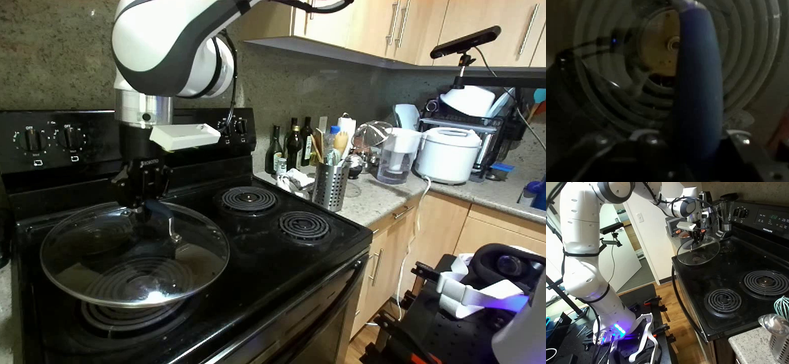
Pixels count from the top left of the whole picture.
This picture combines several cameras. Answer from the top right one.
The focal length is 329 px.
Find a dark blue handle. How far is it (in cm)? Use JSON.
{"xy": [700, 75], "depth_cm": 11.6}
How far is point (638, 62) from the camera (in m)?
0.290
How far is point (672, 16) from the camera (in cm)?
27.6
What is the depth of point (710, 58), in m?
0.115
